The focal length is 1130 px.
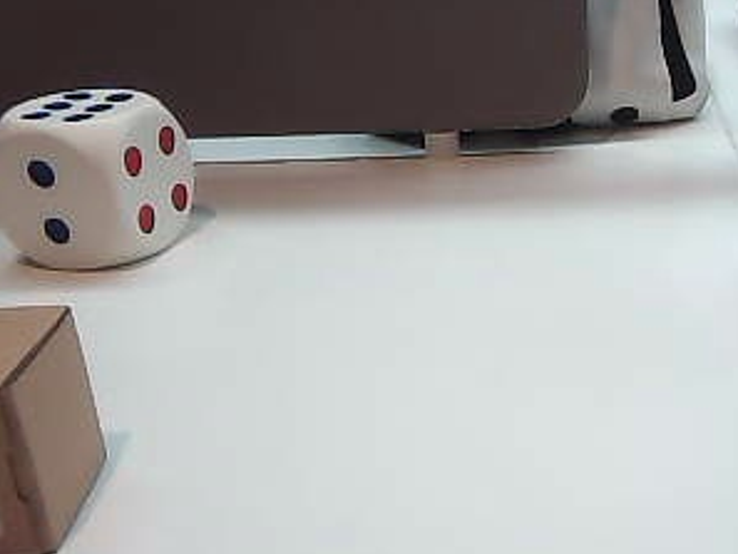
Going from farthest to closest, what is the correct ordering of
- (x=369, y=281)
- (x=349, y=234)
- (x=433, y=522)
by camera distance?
1. (x=349, y=234)
2. (x=369, y=281)
3. (x=433, y=522)

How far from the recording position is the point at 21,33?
790mm

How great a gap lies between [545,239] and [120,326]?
0.758ft

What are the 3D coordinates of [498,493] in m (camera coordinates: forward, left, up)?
(0.412, -0.047, -0.080)

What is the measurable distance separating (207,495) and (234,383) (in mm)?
88

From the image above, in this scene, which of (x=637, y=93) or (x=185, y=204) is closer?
(x=185, y=204)

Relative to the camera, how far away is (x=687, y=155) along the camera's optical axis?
0.745 m

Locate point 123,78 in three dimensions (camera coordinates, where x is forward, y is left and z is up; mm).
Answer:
(793, 161, 132)

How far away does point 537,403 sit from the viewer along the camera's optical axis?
468mm

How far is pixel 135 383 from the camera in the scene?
52.3 cm

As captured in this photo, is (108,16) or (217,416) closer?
(217,416)

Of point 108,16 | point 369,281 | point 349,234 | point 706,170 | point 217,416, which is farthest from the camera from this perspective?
point 108,16

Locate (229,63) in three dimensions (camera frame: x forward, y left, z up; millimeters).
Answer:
(776, 90, 141)

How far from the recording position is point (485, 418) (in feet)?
1.515

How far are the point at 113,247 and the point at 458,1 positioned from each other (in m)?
0.269

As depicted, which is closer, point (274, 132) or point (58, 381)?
point (58, 381)

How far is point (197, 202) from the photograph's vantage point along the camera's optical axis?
74.5 centimetres

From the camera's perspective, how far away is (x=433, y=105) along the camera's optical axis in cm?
76.7

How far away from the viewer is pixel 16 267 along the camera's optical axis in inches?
26.22

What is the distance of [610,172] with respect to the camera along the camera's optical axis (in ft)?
2.384

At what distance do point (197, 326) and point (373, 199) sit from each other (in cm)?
18.7

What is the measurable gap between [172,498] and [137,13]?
0.428 meters

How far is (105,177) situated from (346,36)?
0.209m
